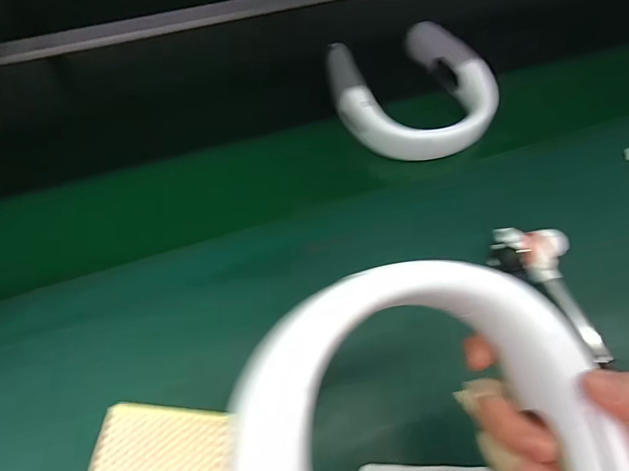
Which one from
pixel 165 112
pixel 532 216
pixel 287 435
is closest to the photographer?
pixel 287 435

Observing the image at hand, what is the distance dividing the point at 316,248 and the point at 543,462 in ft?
1.03

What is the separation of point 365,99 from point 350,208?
127 millimetres

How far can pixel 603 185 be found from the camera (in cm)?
49.4

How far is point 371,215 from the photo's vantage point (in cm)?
45.9

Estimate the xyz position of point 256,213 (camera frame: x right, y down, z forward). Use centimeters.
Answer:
(-7.0, -2.6, 47.5)

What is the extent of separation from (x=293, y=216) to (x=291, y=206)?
13mm

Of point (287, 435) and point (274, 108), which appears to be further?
point (274, 108)

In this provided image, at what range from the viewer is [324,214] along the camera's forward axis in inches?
18.68

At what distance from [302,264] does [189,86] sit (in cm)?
53.6

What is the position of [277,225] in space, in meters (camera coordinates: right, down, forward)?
(-0.045, -0.011, 0.477)

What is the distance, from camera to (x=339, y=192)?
473mm

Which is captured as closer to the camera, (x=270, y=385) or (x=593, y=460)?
(x=270, y=385)

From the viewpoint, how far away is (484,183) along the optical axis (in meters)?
0.57

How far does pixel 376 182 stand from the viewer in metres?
0.46

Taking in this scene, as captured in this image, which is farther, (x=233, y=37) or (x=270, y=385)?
(x=233, y=37)

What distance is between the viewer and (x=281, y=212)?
1.573ft

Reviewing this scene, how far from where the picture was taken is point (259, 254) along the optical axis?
468 mm

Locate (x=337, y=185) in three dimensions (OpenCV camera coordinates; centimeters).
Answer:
(2.8, -6.0, 47.4)

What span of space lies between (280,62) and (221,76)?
12.6 centimetres

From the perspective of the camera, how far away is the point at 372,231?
1.497ft

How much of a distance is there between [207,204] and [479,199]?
38.6cm

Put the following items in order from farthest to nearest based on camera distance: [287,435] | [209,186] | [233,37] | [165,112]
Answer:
[165,112] > [233,37] > [209,186] > [287,435]
